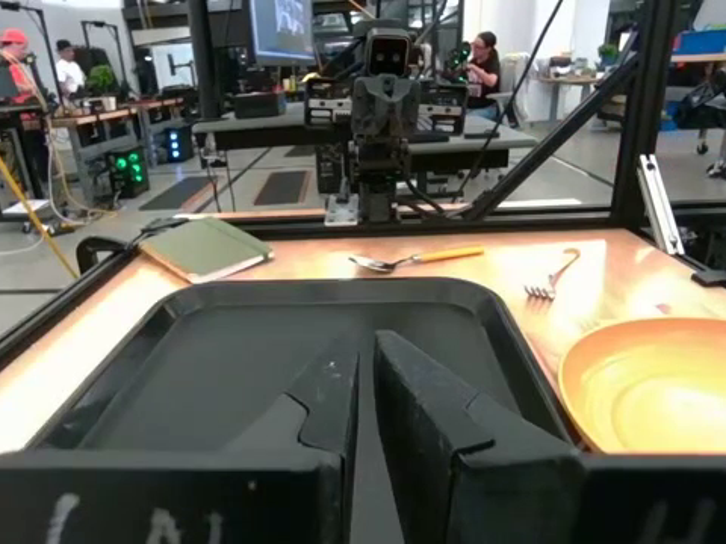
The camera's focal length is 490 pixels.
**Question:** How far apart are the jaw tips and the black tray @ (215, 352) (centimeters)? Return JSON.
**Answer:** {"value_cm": 36.3}

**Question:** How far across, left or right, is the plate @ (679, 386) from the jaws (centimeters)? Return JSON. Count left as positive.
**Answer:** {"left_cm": -25.8}

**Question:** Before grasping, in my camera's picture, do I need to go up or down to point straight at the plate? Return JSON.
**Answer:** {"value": "down"}

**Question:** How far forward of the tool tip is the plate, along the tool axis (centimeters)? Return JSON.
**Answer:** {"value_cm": 21.6}

